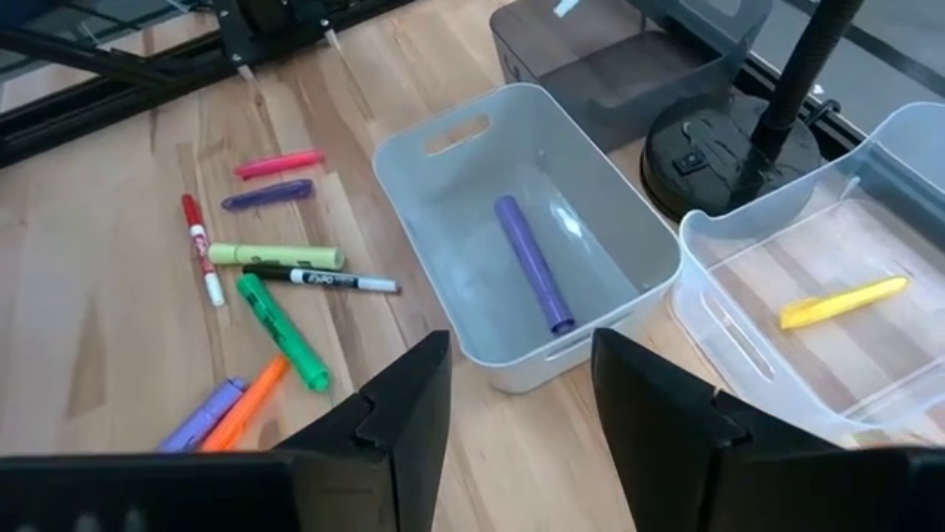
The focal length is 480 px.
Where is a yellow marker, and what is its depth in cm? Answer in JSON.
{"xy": [842, 302], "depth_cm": 30.6}
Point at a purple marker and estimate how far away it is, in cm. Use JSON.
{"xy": [533, 262], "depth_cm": 35.0}
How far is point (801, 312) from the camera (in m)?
0.31
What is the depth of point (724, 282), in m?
0.34
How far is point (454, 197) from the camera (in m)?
0.40
